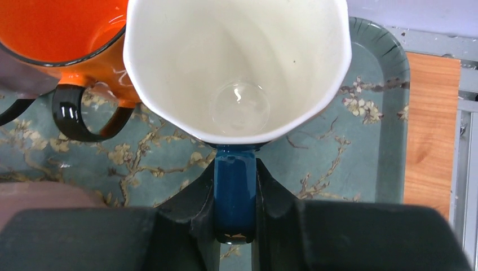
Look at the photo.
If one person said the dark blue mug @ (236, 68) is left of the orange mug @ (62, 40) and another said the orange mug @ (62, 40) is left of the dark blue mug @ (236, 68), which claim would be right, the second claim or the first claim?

The second claim.

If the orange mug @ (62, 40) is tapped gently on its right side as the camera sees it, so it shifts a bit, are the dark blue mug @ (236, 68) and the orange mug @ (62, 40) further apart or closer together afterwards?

Further apart.

